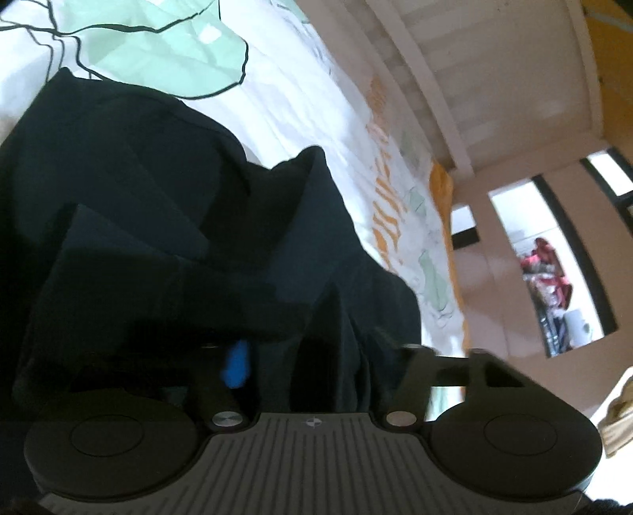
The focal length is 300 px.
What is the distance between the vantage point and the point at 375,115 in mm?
680

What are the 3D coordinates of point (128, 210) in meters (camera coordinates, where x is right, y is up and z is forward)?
(-0.084, 0.024, 0.112)

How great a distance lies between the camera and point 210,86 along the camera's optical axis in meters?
0.204

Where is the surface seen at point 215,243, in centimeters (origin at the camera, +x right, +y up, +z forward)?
(-5.0, 1.1, 14.3)

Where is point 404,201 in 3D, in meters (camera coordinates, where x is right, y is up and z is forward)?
(0.212, 0.147, 0.655)

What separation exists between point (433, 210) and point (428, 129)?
0.402m

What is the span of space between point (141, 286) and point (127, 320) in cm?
1.4

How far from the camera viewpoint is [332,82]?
44.8 cm

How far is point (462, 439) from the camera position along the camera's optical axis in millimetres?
49

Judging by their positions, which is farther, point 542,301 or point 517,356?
point 542,301

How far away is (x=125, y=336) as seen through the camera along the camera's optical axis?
0.291 feet

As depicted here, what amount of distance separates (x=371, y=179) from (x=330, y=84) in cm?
18.1

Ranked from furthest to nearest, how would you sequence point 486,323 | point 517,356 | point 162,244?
point 486,323
point 517,356
point 162,244

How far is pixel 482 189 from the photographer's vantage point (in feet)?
3.442

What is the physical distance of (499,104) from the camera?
0.856 metres

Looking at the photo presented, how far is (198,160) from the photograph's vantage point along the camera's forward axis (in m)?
0.157

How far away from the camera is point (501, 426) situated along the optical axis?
4.9 cm

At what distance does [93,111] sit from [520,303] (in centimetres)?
101.0

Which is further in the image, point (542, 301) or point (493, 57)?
point (542, 301)

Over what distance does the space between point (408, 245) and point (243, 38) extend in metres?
0.431

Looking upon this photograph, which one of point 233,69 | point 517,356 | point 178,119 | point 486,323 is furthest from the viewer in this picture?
point 486,323

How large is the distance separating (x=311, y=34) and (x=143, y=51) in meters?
0.457

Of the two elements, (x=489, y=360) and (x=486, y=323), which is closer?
(x=489, y=360)
